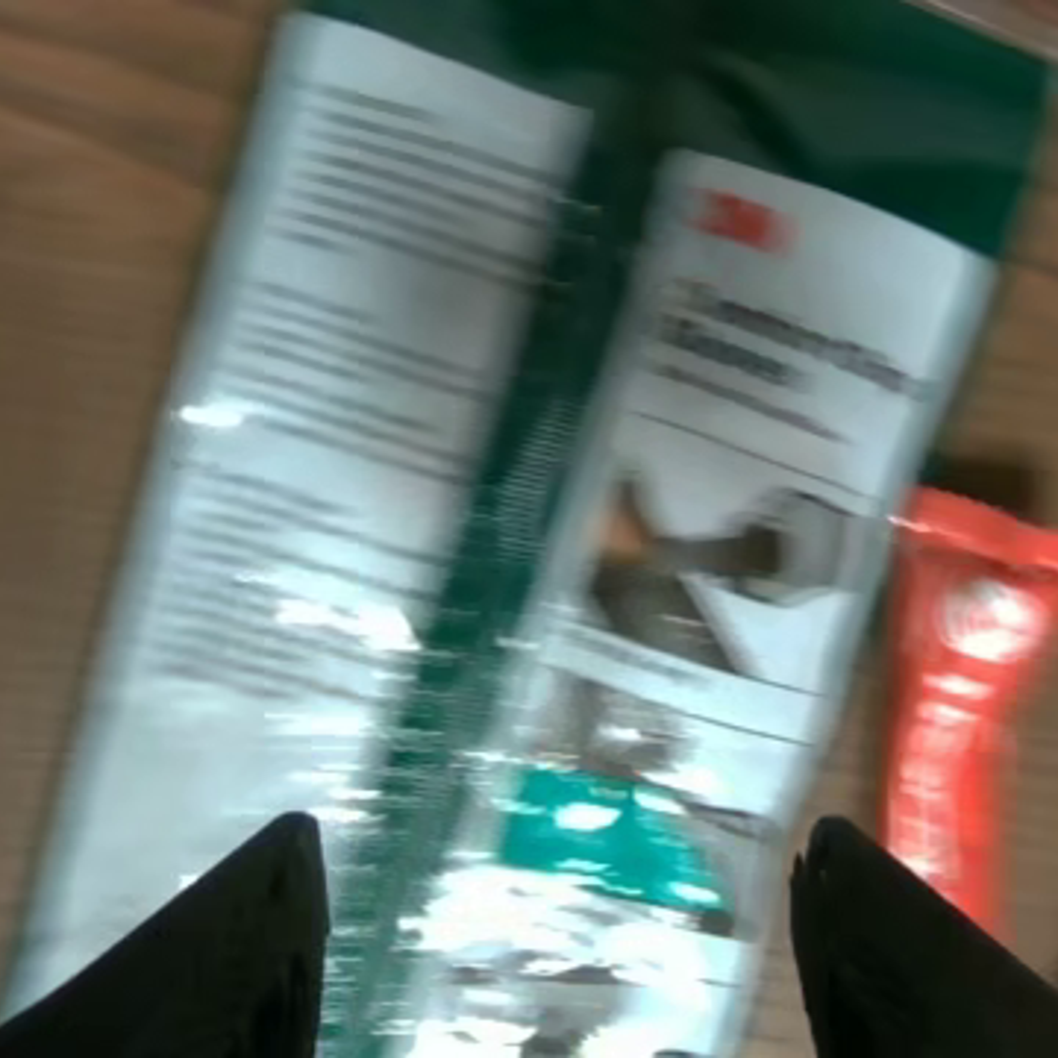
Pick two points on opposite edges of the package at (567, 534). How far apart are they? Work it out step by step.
True span ≈ 13.7 cm
Endpoints: (170, 423), (863, 618)
Apparent span = sqrt((863 - 170)^2 + (618 - 423)^2) = 720 px
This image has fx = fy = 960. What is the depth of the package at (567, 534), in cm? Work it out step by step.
Distance = focal length * true span / apparent span = 960 * 13.7 / 720 = 18.3 cm
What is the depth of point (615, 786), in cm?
18.6
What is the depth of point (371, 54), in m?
0.173
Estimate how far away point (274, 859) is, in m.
0.086
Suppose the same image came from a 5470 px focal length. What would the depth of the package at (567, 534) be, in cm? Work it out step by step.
Distance = focal length * true span / apparent span = 5470 * 13.7 / 720 = 104.1 cm
